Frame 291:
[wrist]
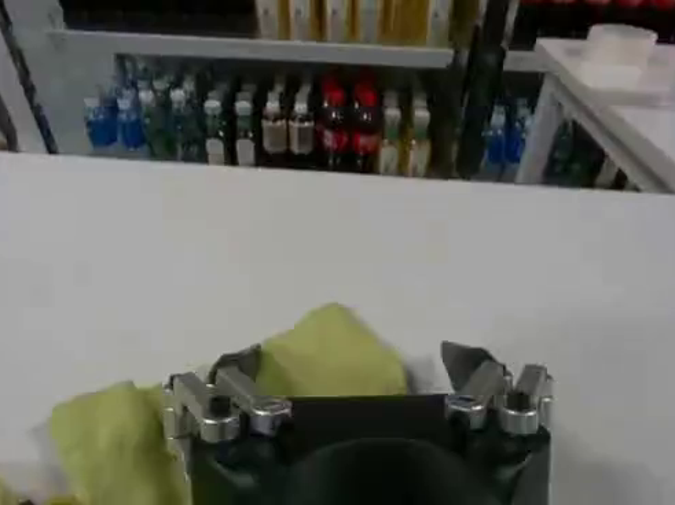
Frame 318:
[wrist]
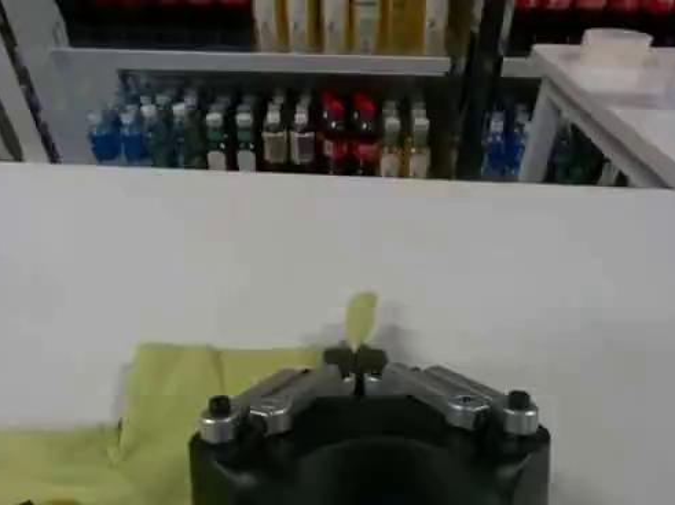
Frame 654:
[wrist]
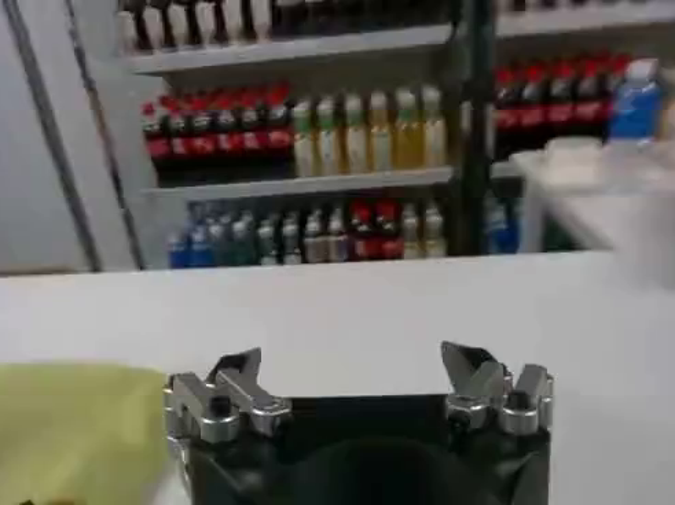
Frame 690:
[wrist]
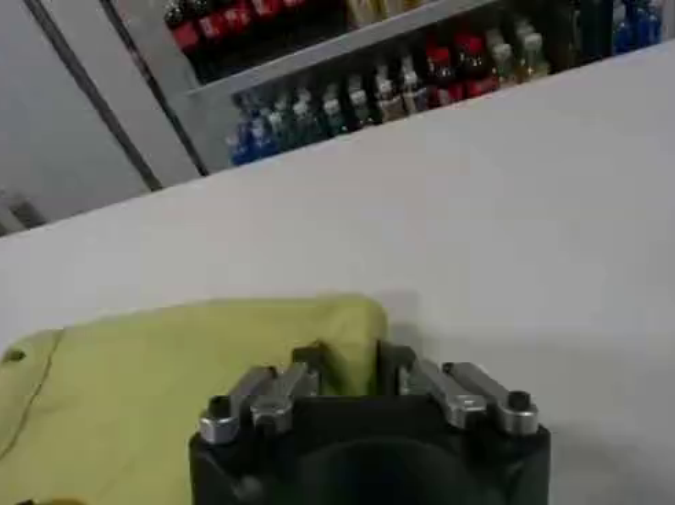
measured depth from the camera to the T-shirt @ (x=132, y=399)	10.5 in.
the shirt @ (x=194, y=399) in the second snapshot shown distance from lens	8.2 in.
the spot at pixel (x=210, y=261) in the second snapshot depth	11.5 in.
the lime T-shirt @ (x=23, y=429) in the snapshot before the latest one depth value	13.7 in.
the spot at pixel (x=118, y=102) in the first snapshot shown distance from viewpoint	43.7 in.
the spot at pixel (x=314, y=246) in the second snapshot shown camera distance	12.0 in.
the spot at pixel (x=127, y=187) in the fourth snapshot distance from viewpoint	81.3 in.
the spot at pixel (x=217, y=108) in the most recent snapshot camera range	51.9 in.
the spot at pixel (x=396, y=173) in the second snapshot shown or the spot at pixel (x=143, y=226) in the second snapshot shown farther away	The spot at pixel (x=396, y=173) in the second snapshot shown.
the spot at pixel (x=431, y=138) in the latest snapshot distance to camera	15.7 in.
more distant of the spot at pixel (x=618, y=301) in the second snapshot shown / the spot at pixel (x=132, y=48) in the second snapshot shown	The spot at pixel (x=132, y=48) in the second snapshot shown.
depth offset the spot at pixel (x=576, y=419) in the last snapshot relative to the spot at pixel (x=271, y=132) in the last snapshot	-42.0 in.
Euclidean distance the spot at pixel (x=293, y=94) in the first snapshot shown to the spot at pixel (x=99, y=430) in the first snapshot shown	42.2 in.
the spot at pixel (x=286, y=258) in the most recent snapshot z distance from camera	13.4 in.
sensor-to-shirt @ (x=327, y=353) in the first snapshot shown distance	9.0 in.
